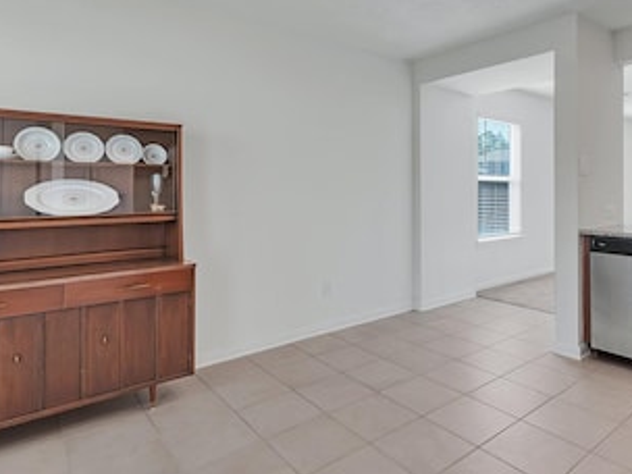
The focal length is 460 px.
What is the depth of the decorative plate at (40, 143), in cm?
257.8
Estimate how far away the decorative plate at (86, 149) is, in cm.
275.6
